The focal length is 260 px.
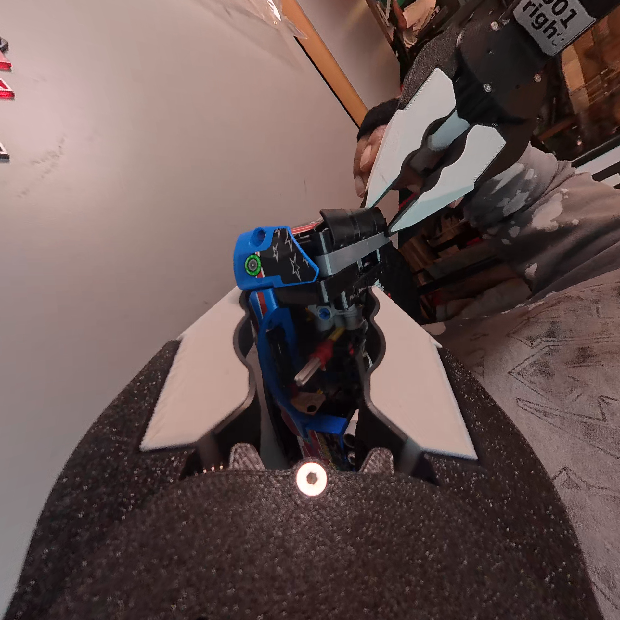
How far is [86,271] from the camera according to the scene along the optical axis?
0.451ft

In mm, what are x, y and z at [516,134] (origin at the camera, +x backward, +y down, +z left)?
(-175, -117, -137)

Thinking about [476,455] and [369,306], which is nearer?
[476,455]

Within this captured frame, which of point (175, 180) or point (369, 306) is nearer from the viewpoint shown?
point (369, 306)

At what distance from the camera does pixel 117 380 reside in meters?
0.131

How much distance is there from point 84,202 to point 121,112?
0.085 metres

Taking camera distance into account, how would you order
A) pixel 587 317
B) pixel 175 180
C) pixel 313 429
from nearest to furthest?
pixel 313 429, pixel 175 180, pixel 587 317

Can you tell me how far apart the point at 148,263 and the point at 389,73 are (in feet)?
3.811

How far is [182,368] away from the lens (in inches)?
3.19

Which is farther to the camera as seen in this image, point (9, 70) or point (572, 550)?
point (9, 70)

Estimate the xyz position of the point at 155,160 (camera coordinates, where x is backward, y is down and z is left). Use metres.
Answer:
(-0.189, -0.108, 0.112)

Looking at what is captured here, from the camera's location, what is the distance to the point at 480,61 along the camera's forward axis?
0.166 metres

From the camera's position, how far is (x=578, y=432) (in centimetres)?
18.6

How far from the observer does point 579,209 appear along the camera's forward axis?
12.39 inches

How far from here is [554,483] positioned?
0.580 feet

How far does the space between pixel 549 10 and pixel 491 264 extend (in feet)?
1.839

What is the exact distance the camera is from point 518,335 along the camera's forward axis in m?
0.261

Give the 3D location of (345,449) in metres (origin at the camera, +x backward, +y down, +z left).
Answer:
(-0.123, 0.066, -0.017)

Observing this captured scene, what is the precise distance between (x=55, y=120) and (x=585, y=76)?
7.382m

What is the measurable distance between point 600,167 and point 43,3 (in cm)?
78.7

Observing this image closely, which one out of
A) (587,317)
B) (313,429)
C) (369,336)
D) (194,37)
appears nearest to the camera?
(369,336)

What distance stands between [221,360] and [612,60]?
7476mm

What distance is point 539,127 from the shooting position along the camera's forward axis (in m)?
4.591
